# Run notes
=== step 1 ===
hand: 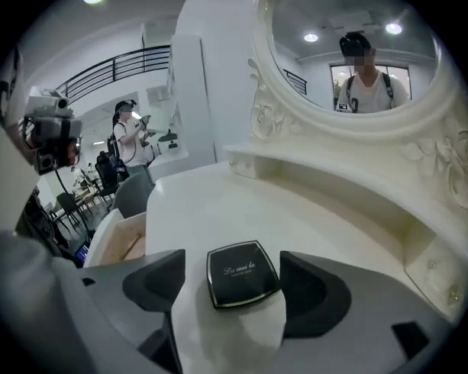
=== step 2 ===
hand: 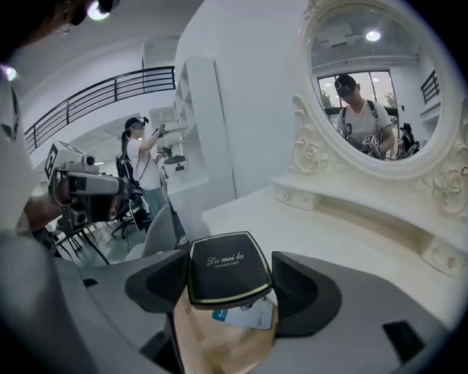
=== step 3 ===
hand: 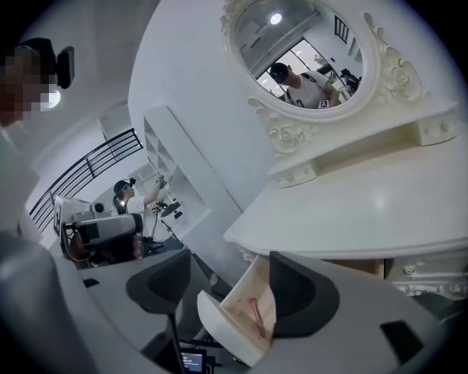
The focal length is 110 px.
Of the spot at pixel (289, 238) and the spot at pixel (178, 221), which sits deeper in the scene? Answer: spot at pixel (178, 221)
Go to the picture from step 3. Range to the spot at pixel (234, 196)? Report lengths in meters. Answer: 1.087
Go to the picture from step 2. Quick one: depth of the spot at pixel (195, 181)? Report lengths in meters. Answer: 1.031
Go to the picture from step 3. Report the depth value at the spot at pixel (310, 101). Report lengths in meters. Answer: 0.338
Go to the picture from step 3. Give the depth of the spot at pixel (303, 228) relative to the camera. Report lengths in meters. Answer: 0.233
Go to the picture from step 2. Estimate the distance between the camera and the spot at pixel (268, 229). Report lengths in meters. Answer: 0.322
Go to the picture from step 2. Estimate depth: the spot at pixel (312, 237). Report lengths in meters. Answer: 0.256
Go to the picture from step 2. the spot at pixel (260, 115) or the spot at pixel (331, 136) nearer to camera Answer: spot at pixel (331, 136)
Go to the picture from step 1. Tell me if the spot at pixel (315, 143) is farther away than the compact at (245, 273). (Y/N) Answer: Y
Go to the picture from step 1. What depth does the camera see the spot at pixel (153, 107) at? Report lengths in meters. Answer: 2.463
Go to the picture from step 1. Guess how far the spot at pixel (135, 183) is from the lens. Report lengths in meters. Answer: 0.517
